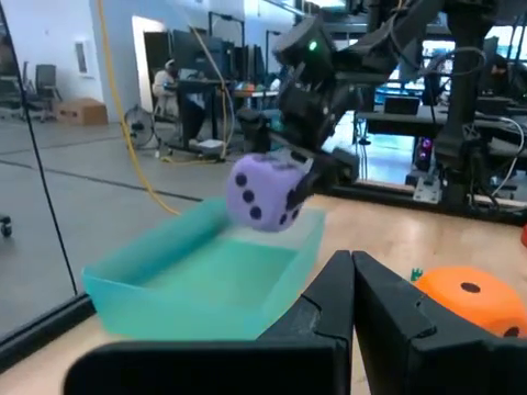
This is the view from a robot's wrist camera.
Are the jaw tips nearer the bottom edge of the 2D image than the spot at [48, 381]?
no
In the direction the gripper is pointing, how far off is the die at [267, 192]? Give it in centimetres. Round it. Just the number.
31
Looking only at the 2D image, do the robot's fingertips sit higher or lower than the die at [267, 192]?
lower
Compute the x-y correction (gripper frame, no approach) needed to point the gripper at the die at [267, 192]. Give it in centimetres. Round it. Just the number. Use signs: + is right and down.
-7, 8
